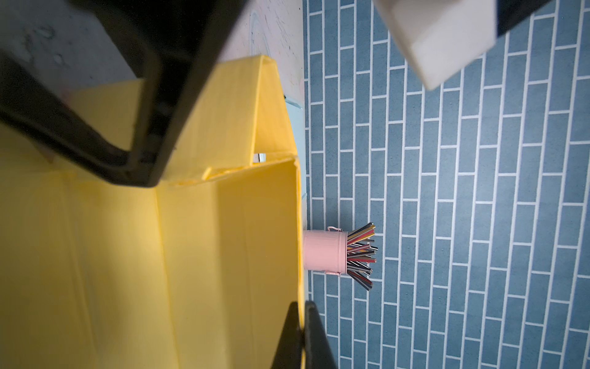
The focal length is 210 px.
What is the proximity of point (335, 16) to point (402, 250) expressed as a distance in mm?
613

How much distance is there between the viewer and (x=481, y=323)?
544 mm

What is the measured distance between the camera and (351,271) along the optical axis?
461 mm

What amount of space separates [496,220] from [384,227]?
25.7cm

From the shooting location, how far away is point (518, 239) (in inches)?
19.70

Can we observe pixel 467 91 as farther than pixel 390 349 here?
No

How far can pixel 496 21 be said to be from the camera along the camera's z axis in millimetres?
57

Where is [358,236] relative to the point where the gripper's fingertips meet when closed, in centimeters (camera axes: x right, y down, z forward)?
(13.0, 4.0, 36.8)

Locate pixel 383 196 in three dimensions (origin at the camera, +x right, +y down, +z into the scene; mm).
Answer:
(228, 10, 567)

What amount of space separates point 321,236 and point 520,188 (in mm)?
478

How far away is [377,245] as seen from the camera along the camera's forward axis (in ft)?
1.922

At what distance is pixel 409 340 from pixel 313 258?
1.308ft

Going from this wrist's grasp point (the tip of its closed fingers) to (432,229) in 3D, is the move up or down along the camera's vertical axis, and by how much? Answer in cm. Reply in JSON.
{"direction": "down", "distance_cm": 3.8}

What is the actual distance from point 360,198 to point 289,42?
0.393 meters

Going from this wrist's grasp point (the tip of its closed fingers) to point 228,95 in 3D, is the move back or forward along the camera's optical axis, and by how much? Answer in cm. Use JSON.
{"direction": "back", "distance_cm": 2.4}

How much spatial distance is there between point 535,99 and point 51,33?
2.451ft

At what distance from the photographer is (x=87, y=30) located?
0.105 metres

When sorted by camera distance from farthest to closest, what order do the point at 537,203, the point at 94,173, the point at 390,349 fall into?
the point at 390,349
the point at 537,203
the point at 94,173

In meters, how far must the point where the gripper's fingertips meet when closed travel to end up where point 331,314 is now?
0.634

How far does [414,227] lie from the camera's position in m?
0.556

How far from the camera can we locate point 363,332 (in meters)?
0.626

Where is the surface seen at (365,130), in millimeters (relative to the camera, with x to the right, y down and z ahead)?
(177, -158, 560)

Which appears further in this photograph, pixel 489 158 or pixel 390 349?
pixel 390 349

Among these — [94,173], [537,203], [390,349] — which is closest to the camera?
[94,173]

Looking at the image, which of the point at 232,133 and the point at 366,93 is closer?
the point at 232,133

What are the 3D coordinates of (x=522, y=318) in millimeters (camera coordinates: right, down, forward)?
(558, 292, 518)

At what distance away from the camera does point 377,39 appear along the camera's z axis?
0.530 meters
